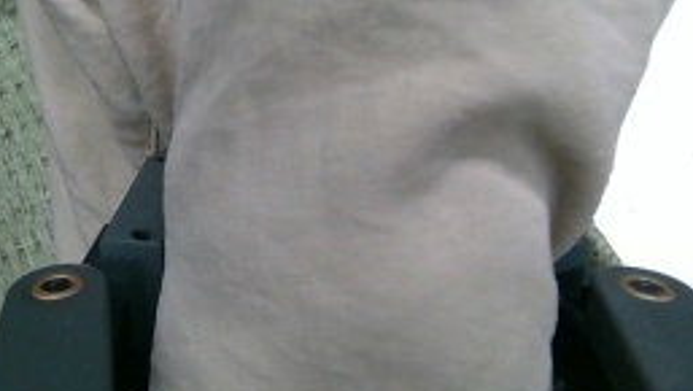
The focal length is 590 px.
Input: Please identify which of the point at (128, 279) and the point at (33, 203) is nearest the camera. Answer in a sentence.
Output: It's the point at (128, 279).
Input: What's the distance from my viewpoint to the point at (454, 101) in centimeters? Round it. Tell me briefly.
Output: Roughly 7cm.
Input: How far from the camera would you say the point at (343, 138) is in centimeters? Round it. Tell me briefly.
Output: About 7cm from the camera.
